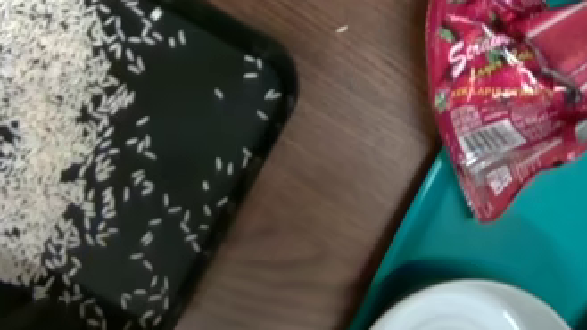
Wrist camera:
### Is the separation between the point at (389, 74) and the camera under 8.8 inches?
No.

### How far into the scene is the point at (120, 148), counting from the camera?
About 12.4 inches.

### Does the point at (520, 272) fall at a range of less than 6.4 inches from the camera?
No.

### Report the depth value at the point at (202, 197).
About 12.4 inches.

